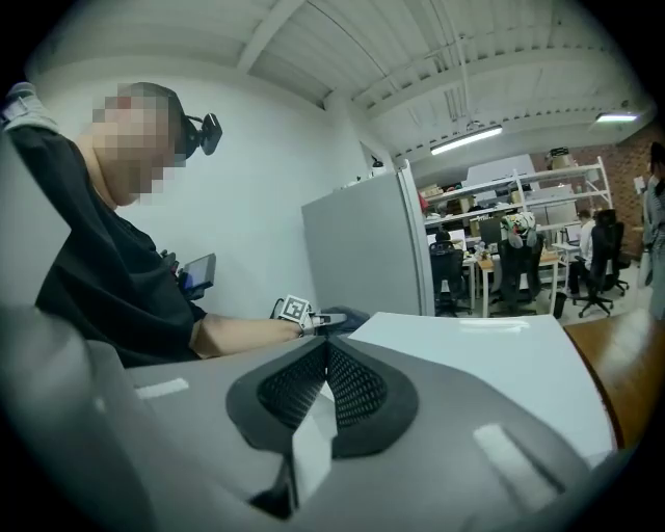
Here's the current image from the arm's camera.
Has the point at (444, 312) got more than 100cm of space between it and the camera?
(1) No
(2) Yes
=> 2
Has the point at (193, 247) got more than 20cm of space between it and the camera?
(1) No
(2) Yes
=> 2
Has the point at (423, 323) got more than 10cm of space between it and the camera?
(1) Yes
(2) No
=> 1
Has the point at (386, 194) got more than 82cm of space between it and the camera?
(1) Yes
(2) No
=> 2
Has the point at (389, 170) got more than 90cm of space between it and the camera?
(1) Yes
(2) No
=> 1
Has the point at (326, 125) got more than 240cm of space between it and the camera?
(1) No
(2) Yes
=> 1
